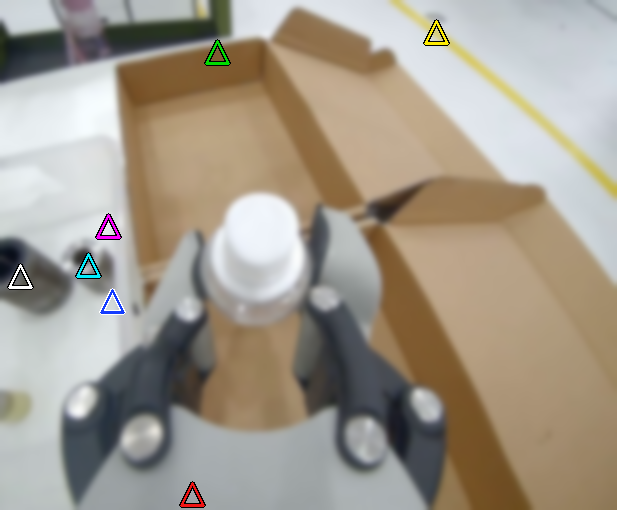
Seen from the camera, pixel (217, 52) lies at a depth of 387 mm.
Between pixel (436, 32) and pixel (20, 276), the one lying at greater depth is pixel (436, 32).
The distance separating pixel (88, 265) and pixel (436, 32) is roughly 2376 mm.
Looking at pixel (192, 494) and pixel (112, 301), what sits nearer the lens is pixel (192, 494).
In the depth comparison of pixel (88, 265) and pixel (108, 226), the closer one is pixel (88, 265).
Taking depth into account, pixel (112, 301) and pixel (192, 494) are 293 mm apart.
